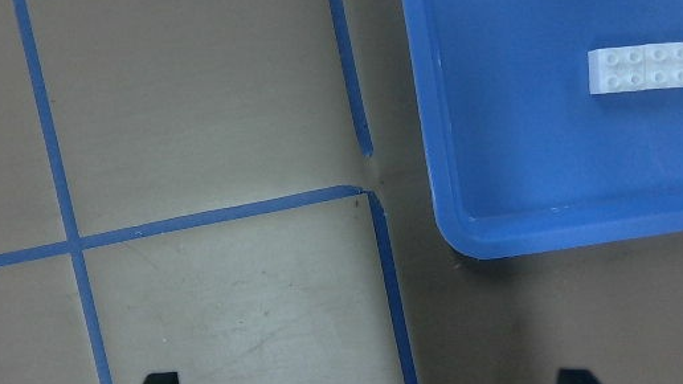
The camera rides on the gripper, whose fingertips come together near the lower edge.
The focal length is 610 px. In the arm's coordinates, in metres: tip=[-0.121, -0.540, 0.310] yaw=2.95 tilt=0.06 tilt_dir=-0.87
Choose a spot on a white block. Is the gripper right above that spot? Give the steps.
White block: at (642, 68)
Where the gripper would land: (360, 205)
Gap right in the picture ≈ 0.201 m
Gap up in the picture ≈ 0.101 m
Picture right, in the arm's axes = (cos(yaw), sin(yaw)) = (cos(2.95), sin(2.95)) = (-0.982, 0.190)
Picture up, in the arm's axes = (-sin(yaw), cos(yaw)) = (-0.190, -0.982)
Move = gap right × picture right + gap up × picture up = 0.201 × (-0.982, 0.190) + 0.101 × (-0.190, -0.982) = (-0.217, -0.061) m
Target = tip + move = (-0.121, -0.540) + (-0.217, -0.061) = (-0.338, -0.601) m
Length of the move = √((-0.217)² + (-0.061)²) = 0.225 m
Lined up (within 0.02 m)? 0.225 ≥ 0.02, so no
